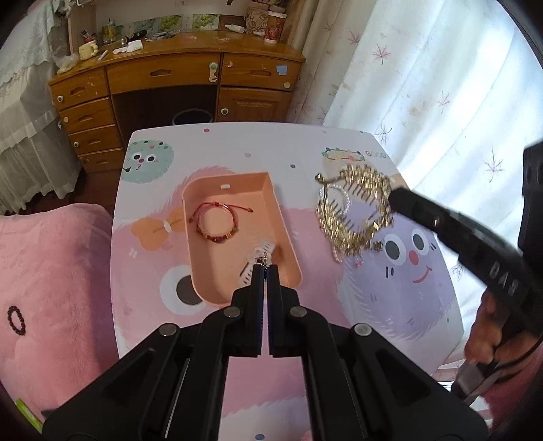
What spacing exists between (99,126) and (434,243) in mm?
1380

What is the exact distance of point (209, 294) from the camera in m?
0.24

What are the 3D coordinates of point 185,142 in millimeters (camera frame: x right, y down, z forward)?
(-166, -146, 388)

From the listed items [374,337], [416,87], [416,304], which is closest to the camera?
[374,337]

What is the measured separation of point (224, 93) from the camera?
0.79 metres

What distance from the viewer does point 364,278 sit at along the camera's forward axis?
0.31 metres

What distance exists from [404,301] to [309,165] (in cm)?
33.6

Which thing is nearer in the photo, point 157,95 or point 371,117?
point 371,117

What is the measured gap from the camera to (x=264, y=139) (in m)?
0.44

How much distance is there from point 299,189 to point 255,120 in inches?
28.39

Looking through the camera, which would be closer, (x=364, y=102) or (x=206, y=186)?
(x=206, y=186)

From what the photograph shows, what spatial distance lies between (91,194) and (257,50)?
118.1 cm

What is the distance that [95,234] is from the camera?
1.383 feet

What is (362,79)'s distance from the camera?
0.49 m

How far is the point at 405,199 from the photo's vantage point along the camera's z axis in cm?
11.6

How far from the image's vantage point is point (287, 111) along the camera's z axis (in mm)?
949

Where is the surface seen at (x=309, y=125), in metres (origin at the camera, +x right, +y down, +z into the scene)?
(0.112, -0.230, 0.507)

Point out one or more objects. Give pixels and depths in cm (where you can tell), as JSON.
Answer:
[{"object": "gold hair comb", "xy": [356, 210], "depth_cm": 38.5}, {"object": "peach tray", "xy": [283, 234], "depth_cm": 28.6}, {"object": "small charm", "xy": [261, 260]}]
